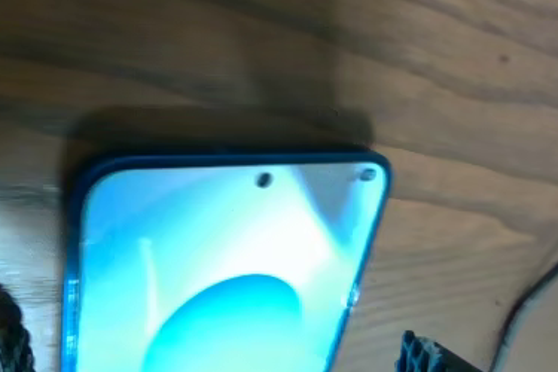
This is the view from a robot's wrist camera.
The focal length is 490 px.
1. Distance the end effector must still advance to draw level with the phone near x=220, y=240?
In the gripper's forward direction, the gap from the tips to the phone near x=220, y=240 measures 12 millimetres.
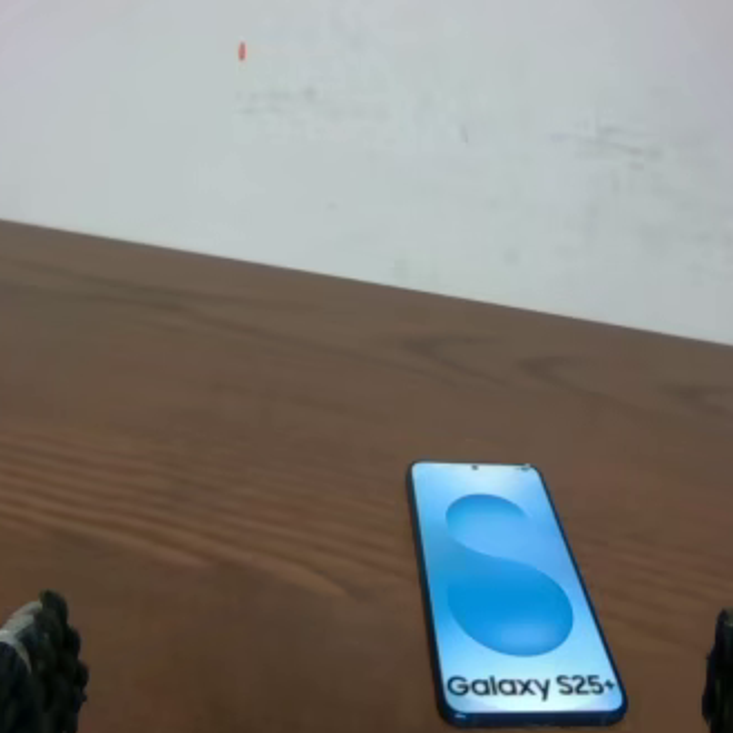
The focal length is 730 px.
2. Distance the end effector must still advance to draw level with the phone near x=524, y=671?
In the gripper's forward direction, the gap from the tips to the phone near x=524, y=671 measures 141 millimetres.
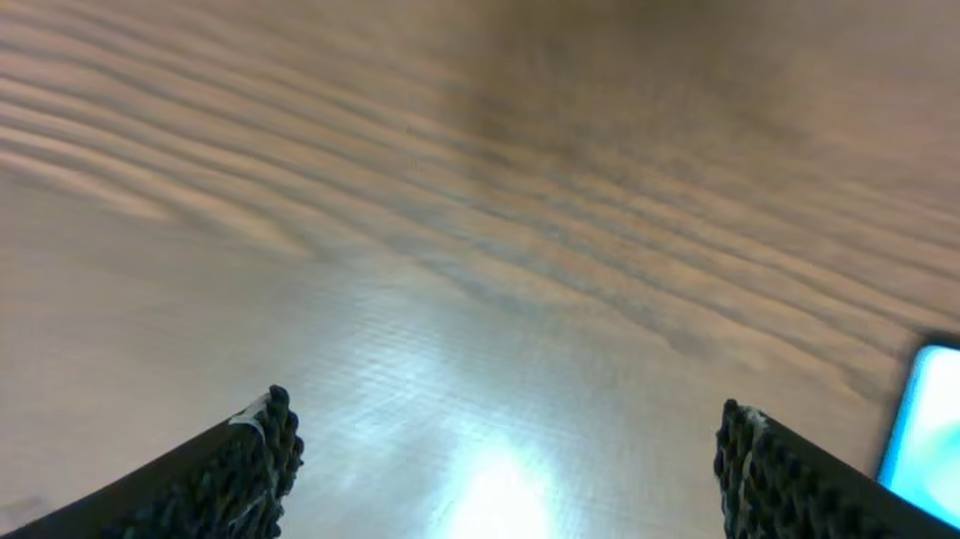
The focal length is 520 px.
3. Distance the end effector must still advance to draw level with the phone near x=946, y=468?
In the gripper's forward direction, the gap from the tips to the phone near x=946, y=468 measures 88 millimetres.
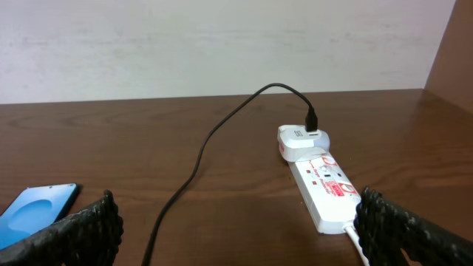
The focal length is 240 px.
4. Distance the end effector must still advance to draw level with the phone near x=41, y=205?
In the gripper's forward direction, the gap from the tips to the phone near x=41, y=205 measures 166 millimetres.
